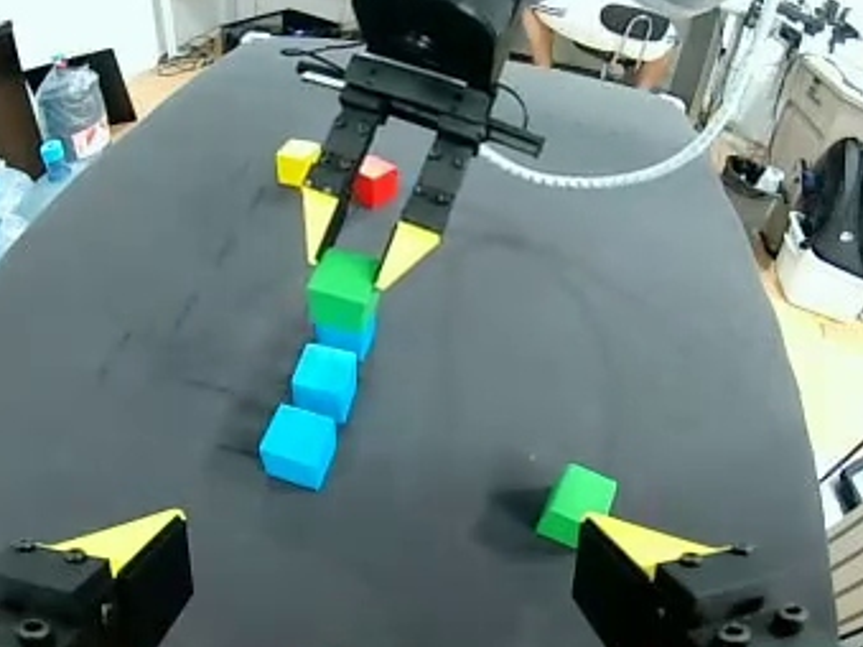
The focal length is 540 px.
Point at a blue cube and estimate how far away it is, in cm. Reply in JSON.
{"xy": [296, 447], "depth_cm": 25.9}
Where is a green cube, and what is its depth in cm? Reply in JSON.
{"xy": [586, 492], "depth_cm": 24.5}
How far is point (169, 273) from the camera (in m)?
0.386
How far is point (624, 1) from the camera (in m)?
1.663
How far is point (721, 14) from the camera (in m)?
1.849
